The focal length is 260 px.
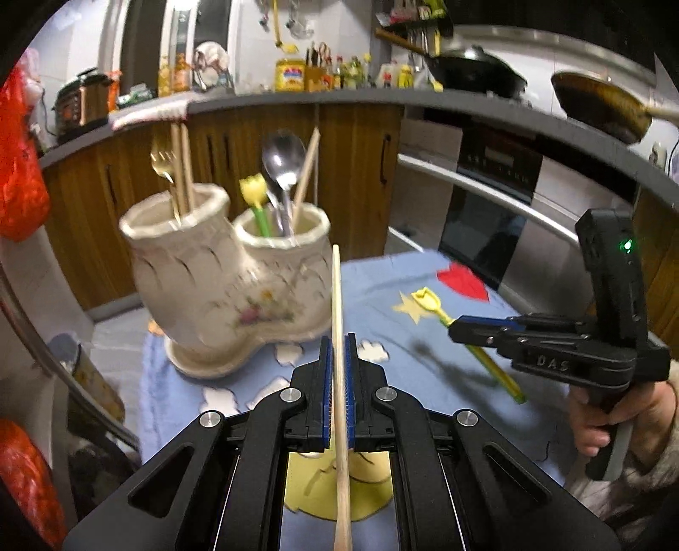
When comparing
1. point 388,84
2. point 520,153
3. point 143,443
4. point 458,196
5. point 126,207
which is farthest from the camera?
point 388,84

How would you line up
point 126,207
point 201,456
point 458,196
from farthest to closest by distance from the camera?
1. point 126,207
2. point 458,196
3. point 201,456

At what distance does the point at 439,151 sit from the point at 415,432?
0.625 metres

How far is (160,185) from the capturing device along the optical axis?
73.9cm

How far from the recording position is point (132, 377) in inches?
26.39

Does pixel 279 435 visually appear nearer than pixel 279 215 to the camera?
Yes

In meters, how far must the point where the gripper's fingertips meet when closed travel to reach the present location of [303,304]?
0.092

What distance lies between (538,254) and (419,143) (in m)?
0.390

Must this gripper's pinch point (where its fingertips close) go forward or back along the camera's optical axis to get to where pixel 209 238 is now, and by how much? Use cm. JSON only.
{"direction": "forward", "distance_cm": 2.3}

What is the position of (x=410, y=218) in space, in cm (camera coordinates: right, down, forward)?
(19.4, -17.1, 69.6)

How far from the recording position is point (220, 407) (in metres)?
0.189

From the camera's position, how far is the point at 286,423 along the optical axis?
6.7cm

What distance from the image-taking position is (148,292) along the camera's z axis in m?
0.145

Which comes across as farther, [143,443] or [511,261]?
[511,261]

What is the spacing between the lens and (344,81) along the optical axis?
3.390 feet

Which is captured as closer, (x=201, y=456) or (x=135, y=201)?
(x=201, y=456)

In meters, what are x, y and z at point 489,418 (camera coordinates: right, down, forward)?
(0.138, 0.128, 0.187)

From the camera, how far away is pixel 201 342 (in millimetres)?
179

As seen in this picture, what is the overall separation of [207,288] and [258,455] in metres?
0.136

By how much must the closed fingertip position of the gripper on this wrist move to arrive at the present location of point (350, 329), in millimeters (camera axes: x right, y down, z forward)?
(11, 18, 145)

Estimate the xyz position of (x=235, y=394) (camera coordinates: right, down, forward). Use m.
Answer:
(-0.093, 0.102, 0.203)

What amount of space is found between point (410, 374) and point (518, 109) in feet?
1.548

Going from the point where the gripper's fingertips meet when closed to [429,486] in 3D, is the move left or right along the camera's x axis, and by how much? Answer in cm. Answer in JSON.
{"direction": "right", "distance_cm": 1.9}

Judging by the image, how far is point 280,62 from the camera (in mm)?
994

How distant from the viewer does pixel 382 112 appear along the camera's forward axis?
2.072 feet

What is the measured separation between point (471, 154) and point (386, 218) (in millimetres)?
353

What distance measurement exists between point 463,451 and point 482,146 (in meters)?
0.569
